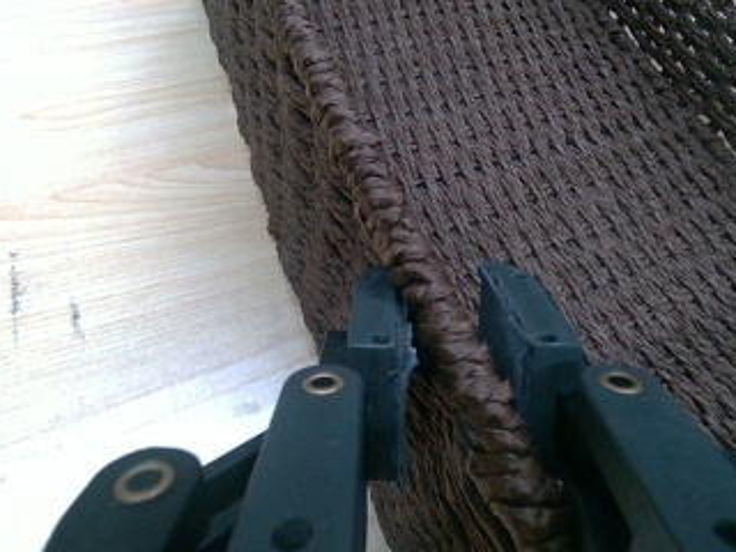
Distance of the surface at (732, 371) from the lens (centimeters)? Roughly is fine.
Approximately 20 centimeters
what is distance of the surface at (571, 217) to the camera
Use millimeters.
Approximately 230 millimeters
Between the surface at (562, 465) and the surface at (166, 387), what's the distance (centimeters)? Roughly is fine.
Approximately 16 centimeters
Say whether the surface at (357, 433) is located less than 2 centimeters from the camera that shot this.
No
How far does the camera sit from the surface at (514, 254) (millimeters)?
Approximately 217 millimeters
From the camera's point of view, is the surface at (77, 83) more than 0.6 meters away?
No
